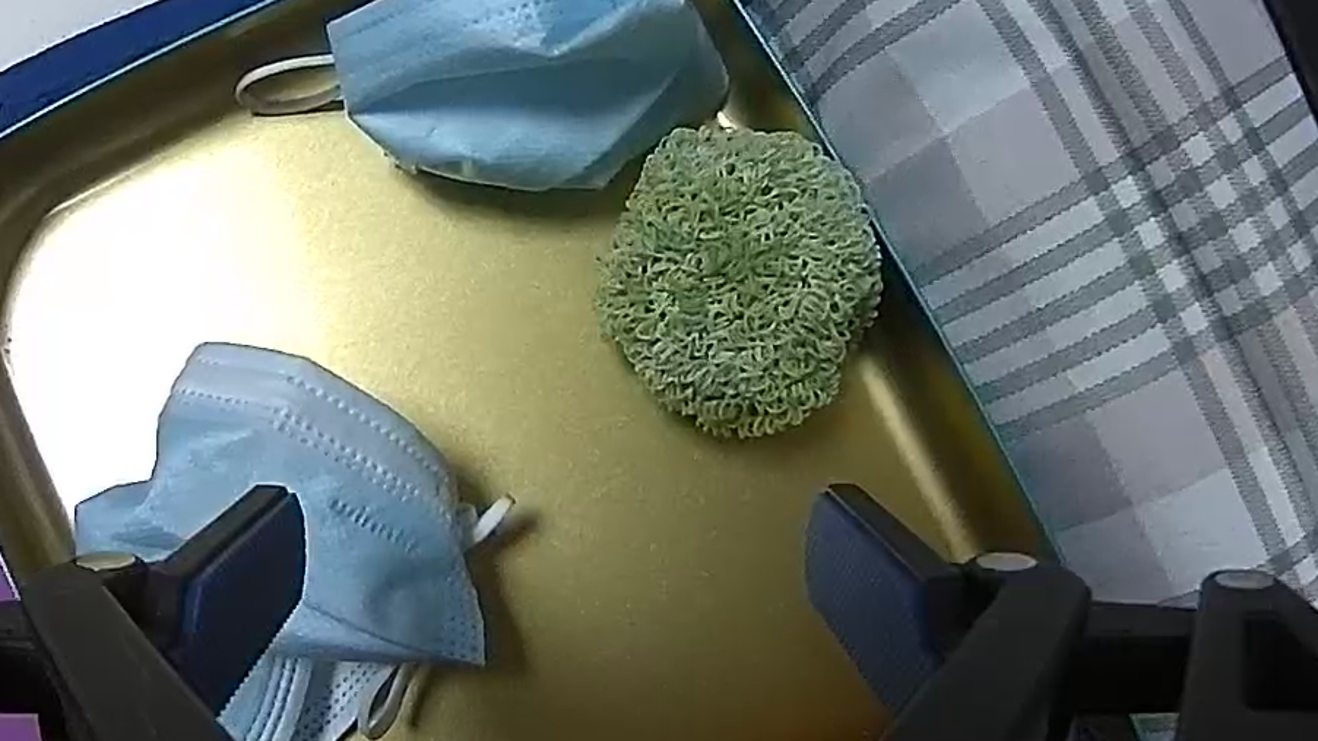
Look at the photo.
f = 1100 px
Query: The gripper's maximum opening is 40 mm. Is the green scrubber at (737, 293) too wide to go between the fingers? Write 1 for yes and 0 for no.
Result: 1
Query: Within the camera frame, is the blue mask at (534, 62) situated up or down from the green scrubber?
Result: up
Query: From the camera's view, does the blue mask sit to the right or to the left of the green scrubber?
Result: left
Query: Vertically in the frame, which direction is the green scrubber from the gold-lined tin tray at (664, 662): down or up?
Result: up
